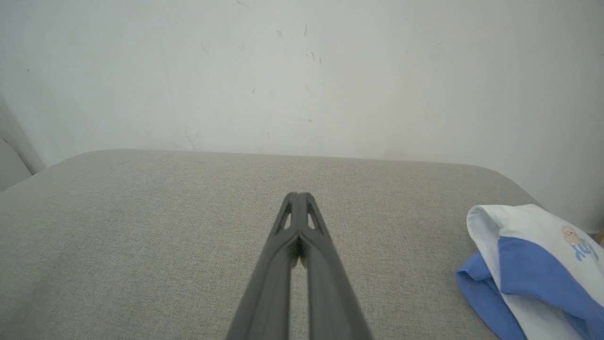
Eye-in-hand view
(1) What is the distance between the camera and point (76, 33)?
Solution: 61.8 centimetres.
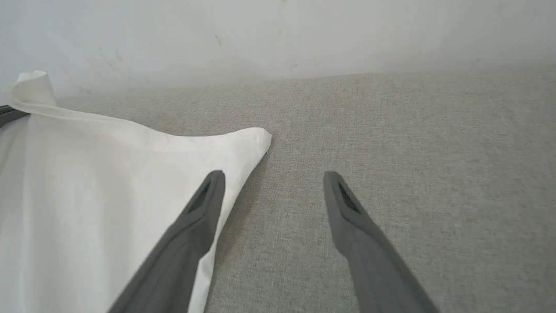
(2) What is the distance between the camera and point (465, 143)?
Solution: 21.3 centimetres.
